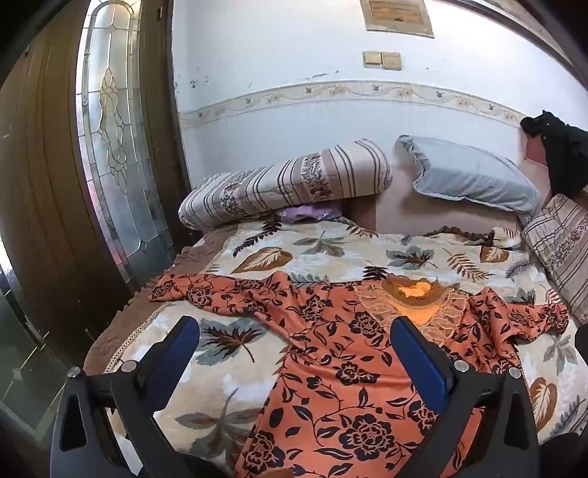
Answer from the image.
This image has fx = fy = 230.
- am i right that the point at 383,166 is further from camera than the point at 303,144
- No.
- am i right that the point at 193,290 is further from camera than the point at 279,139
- No.
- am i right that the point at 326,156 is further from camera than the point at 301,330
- Yes.
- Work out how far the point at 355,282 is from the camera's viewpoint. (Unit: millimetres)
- Around 508 millimeters.
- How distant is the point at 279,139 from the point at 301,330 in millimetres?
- Around 902 millimeters.
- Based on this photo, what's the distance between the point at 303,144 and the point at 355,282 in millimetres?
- Around 734 millimeters.
